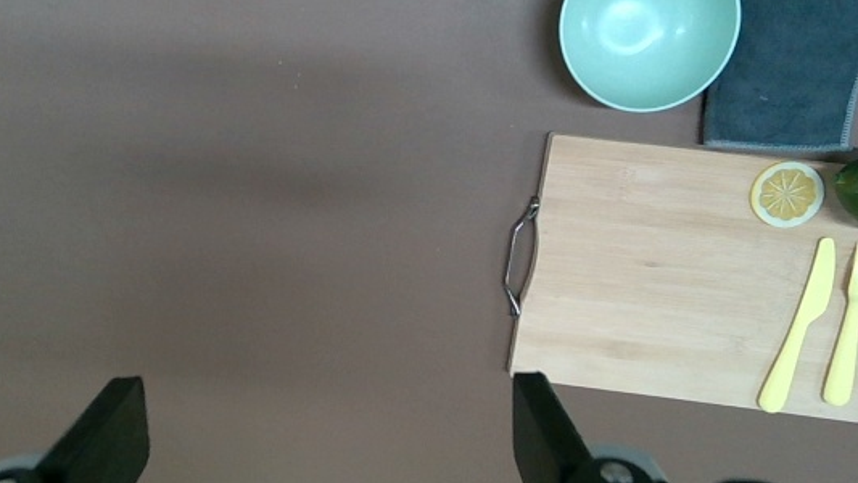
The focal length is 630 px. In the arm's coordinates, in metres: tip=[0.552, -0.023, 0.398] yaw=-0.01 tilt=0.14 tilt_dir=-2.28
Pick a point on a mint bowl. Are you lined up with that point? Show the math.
Mint bowl: at (649, 23)
Spot straight below the gripper: (396, 124)
Error right in the picture ≈ 0.207 m
Error up in the picture ≈ 0.085 m
Picture right, in the arm's axes = (cos(yaw), sin(yaw)) = (cos(-0.01), sin(-0.01)) = (1.000, -0.010)
Picture up, in the arm's axes = (-sin(yaw), cos(yaw)) = (0.010, 1.000)
Move = error right × picture right + error up × picture up = 0.207 × (1.000, -0.010) + 0.085 × (0.010, 1.000) = (0.208, 0.083) m
Target = tip + move = (0.552, -0.023) + (0.208, 0.083) = (0.760, 0.060) m
Distance to move = √(0.208² + 0.083²) = 0.224 m
Lined up (within 0.02 m)? 0.224 ≥ 0.02, so no
